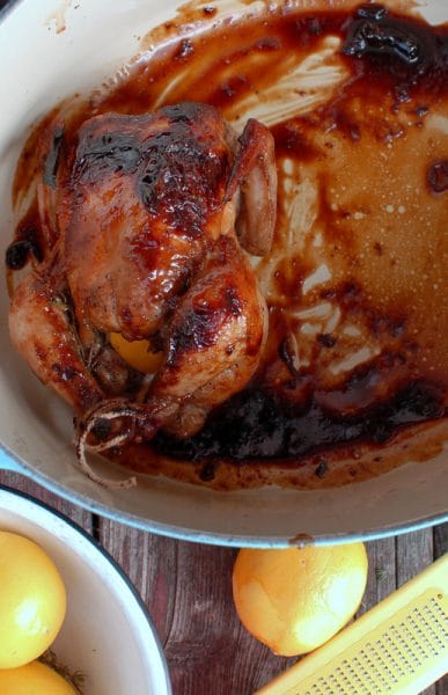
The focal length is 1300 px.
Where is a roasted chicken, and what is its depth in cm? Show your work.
Pixel: (148, 268)
Edge pixels: (107, 446), (185, 103)
Size in the image = √((185 − 107)² + (446 − 103)²) = 352 px
Real size ≈ 16.9 cm
Distance from the camera = focal length × real size / size in the image = 1300 × 16.9 / 352 = 62.4 cm
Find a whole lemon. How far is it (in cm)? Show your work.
Pixel: (299, 593)
Edge pixels: (236, 609), (366, 576)
Size in the image = √((366 − 236)² + (609 − 576)²) = 134 px
Real size ≈ 6.6 cm
Distance from the camera = focal length × real size / size in the image = 1300 × 6.6 / 134 = 64.0 cm
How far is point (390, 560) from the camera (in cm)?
70.1
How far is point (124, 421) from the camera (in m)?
0.63
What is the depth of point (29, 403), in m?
0.67
